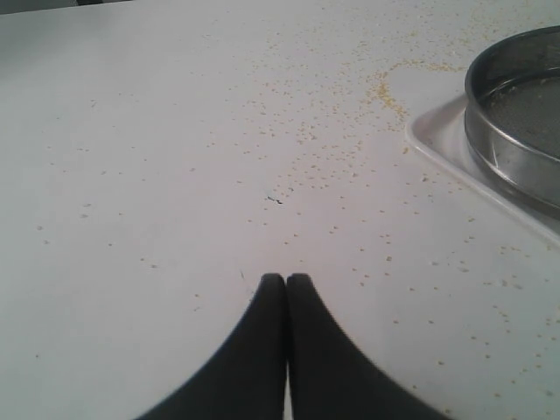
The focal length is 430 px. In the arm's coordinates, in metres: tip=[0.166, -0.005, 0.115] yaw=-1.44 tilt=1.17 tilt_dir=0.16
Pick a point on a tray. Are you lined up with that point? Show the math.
Tray: at (446, 153)
Spot straight below the gripper: below the image
Error right in the image ≈ 0.123 m
Error up in the image ≈ 0.201 m
Image right, in the arm's axes = (cos(yaw), sin(yaw)) = (cos(-1.44), sin(-1.44)) = (0.130, -0.991)
Image up, in the arm's axes = (-sin(yaw), cos(yaw)) = (0.991, 0.130)
Move = error right * image right + error up * image up = 0.123 * (0.130, -0.991) + 0.201 * (0.991, 0.130) = (0.215, -0.096) m
New position = tip + move = (0.166, -0.005) + (0.215, -0.096) = (0.381, -0.101) m
Distance to move = sqrt(0.215^2 + (-0.096)^2) = 0.235 m
Lined up (within 0.02 m)? 0.235 >= 0.02, so no
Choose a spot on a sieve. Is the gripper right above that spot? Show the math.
Sieve: at (516, 115)
Spot straight below the gripper: below the image
Error right in the image ≈ 0.183 m
Error up in the image ≈ 0.230 m
Image right, in the arm's axes = (cos(yaw), sin(yaw)) = (cos(-1.44), sin(-1.44)) = (0.130, -0.991)
Image up, in the arm's axes = (-sin(yaw), cos(yaw)) = (0.991, 0.130)
Move = error right * image right + error up * image up = 0.183 * (0.130, -0.991) + 0.230 * (0.991, 0.130) = (0.252, -0.151) m
New position = tip + move = (0.166, -0.005) + (0.252, -0.151) = (0.418, -0.156) m
Distance to move = sqrt(0.252^2 + (-0.151)^2) = 0.294 m
Lined up (within 0.02 m)? 0.294 >= 0.02, so no
